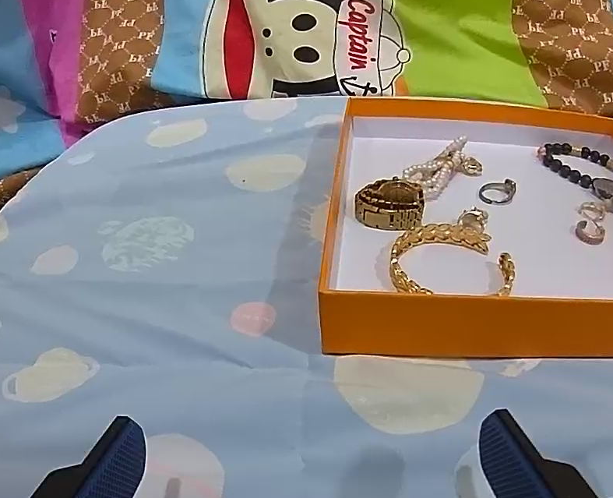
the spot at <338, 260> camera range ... 0.219 m
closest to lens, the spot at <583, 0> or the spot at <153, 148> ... The spot at <153, 148>
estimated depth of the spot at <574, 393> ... 0.153 m
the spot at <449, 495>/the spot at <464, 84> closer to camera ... The spot at <449, 495>
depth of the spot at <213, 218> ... 0.264 m
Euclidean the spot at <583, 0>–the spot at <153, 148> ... 0.493 m
